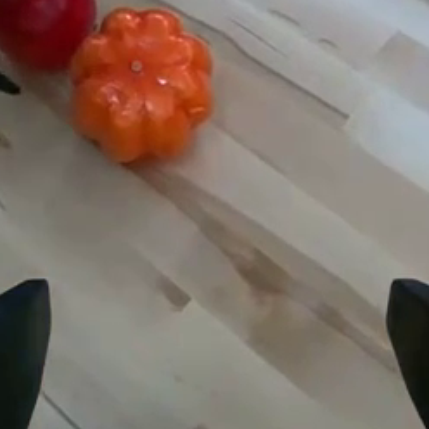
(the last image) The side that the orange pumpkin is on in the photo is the left.
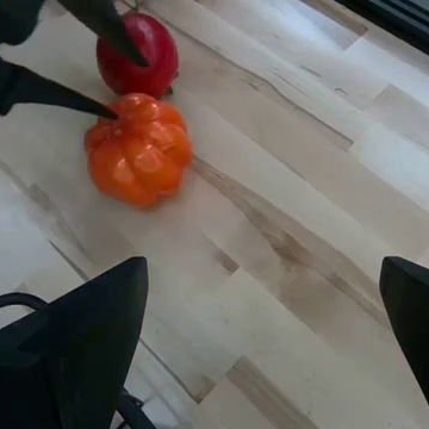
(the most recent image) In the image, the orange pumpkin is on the left.
